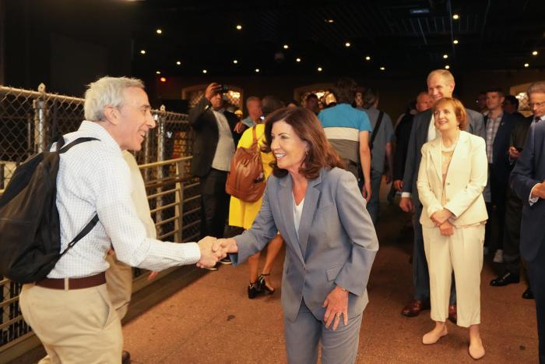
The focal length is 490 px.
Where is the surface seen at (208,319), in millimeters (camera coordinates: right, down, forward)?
(-485, 1035, 3703)

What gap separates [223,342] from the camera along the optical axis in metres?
3.31

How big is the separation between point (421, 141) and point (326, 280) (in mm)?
2139

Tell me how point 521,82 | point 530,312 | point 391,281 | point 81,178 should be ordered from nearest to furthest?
point 81,178 → point 530,312 → point 391,281 → point 521,82

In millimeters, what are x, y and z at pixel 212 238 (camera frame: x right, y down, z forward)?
(-265, 246, 2154)

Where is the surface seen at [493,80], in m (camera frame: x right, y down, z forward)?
(7.87, -3.61, 17.48)

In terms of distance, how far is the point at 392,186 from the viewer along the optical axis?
6.89 m

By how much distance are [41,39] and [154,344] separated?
4486 millimetres

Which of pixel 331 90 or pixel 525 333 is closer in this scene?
pixel 525 333

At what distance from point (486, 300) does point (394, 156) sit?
1.76 metres

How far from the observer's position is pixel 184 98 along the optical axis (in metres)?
21.5

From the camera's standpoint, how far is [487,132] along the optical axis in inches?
213

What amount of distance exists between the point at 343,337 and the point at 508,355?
5.97 feet

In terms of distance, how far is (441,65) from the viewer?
54.2 ft

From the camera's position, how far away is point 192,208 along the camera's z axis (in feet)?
19.6

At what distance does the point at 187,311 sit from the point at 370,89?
2882 millimetres

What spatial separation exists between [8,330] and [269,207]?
218cm

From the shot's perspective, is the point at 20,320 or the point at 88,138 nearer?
the point at 88,138

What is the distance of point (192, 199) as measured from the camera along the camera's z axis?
5.74 meters

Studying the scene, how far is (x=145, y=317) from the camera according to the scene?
368 centimetres

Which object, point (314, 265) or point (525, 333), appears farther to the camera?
point (525, 333)

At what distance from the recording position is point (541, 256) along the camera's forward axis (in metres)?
2.61

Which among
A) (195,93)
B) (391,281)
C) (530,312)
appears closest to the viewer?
(530,312)
